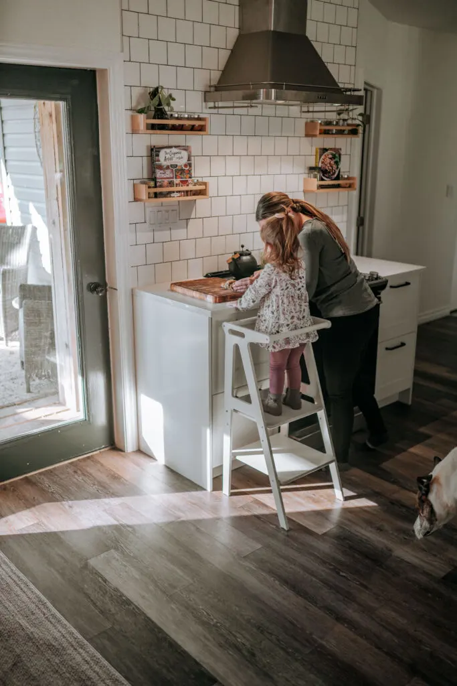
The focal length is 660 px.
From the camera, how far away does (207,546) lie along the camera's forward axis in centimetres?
274

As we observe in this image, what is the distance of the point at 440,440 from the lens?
372 cm

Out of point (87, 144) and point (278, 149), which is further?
point (278, 149)

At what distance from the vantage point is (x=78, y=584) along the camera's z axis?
8.21 ft

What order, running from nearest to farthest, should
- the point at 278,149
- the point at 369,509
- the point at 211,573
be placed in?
the point at 211,573
the point at 369,509
the point at 278,149

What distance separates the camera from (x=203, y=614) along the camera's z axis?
235 cm

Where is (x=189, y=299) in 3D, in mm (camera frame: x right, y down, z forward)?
(-188, -205, 3131)

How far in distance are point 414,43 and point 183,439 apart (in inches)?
144

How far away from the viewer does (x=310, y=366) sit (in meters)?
3.02

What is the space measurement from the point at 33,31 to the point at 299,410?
1.98 meters

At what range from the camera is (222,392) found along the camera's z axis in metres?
3.08

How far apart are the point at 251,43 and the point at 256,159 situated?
62 centimetres

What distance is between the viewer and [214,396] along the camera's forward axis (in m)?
3.05

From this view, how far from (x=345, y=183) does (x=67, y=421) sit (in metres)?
2.26

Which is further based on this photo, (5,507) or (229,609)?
(5,507)

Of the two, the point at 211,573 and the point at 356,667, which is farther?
the point at 211,573

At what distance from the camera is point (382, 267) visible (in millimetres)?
4023

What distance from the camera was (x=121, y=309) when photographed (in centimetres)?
334

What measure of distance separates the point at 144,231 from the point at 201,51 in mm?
960

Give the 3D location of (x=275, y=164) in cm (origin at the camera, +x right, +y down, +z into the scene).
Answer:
(27, -105, 386)

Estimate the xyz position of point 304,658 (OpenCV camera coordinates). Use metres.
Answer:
(0.25, 1.03, 2.15)

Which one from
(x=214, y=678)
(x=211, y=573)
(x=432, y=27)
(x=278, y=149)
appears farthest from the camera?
(x=432, y=27)

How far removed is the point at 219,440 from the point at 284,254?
0.97 m
